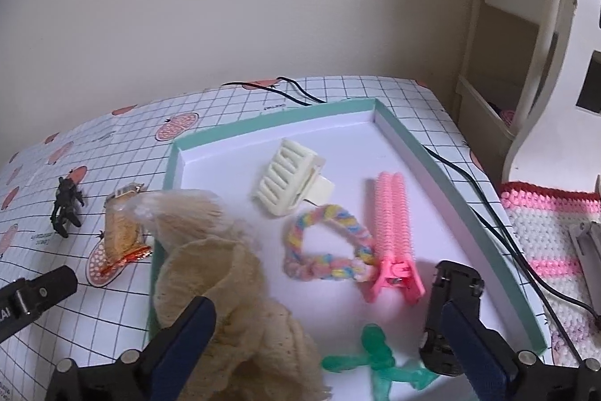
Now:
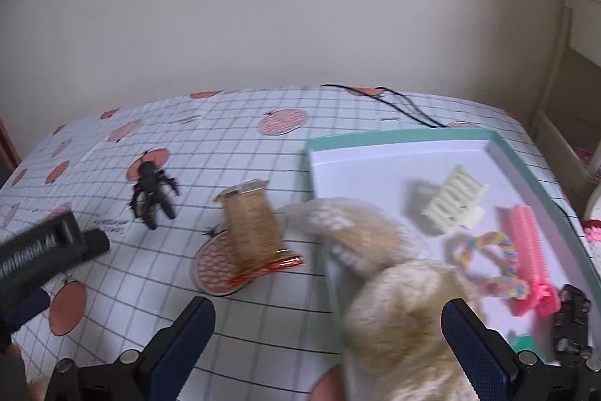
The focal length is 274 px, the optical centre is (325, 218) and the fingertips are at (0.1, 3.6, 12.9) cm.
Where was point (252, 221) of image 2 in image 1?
[118, 220]
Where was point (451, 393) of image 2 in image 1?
[228, 381]
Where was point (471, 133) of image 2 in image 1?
[351, 106]
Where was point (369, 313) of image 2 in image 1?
[159, 293]
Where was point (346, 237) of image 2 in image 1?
[160, 225]
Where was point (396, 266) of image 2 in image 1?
[180, 248]
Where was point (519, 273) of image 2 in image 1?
[372, 251]
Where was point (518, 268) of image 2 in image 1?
[371, 245]
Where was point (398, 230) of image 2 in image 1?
[216, 213]
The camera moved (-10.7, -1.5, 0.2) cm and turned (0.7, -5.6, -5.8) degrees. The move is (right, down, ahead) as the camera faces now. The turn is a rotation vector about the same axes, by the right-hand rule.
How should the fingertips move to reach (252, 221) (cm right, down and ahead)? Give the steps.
Same point in image 1: (118, 220)
Lens distortion: too large to triangulate
Depth by eye ≈ 20.7 cm
Right of the camera ≈ -5.7 cm
Down from the camera ≈ 0.2 cm
From the fingertips = (right, down, depth) − fingertips = (-5.7, 0.2, 20.7) − (0.1, 3.6, 12.9) = (-5.8, -3.4, 7.8) cm
Would the fingertips close on that exact spot? no
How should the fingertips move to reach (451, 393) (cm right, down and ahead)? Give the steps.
Same point in image 1: (228, 381)
Lens distortion: too large to triangulate
Depth by eye ≈ 11.0 cm
Right of the camera ≈ 6.6 cm
Down from the camera ≈ 9.0 cm
From the fingertips = (right, down, depth) − fingertips = (6.6, 9.0, 11.0) − (0.1, 3.6, 12.9) = (6.5, 5.4, -1.9) cm
Would the fingertips close on that exact spot? no
